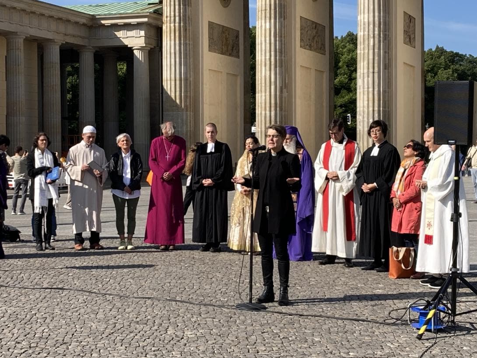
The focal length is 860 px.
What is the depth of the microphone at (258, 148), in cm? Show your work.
Edge pixels: (249, 150), (266, 148)
Actual size across the view ≈ 18.5 cm
Size in pixels = √((266 - 249)² + (150 - 148)²) = 17 px
Distance from the camera = focal length · actual size / size in pixels = 860 · 18.5 / 17 = 935.9 cm
